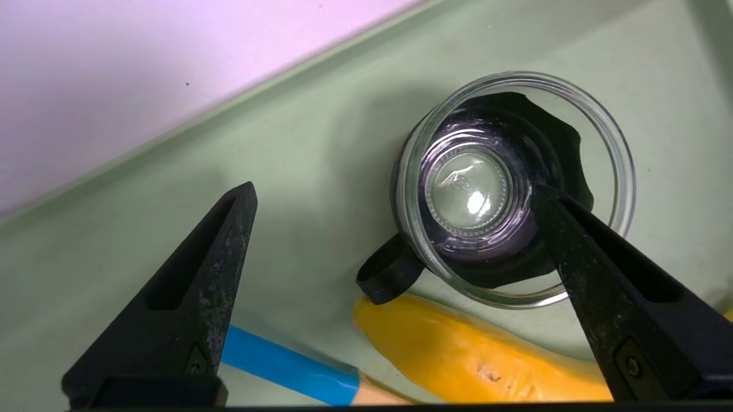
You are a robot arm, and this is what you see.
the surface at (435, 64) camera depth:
6.4 in
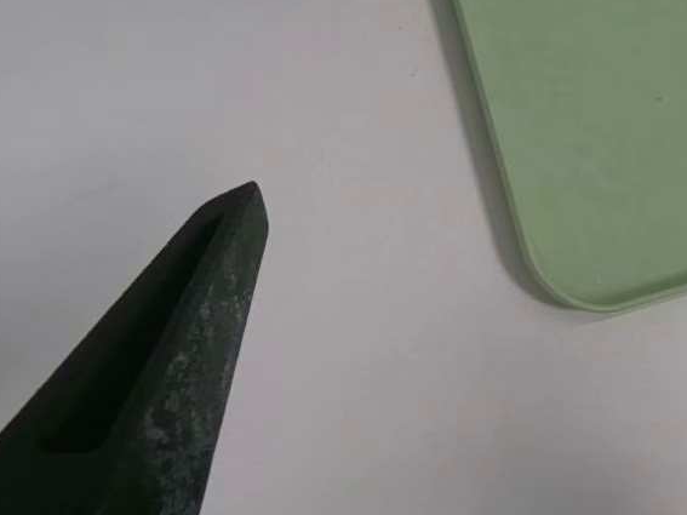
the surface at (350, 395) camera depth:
11.9 in
